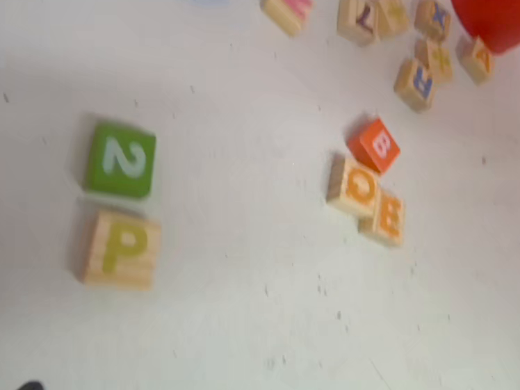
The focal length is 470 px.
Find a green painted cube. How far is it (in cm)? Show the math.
Pixel: (122, 144)
Endpoints: (116, 194), (127, 126)
Apparent span = √((127 − 116)² + (194 − 126)²) = 69 px
True span ≈ 3.2 cm
Depth = focal length × true span / apparent span = 470 × 3.2 / 69 = 21.8 cm
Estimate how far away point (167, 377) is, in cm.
22.3
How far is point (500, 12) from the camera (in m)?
0.448
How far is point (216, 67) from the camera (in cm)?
29.1
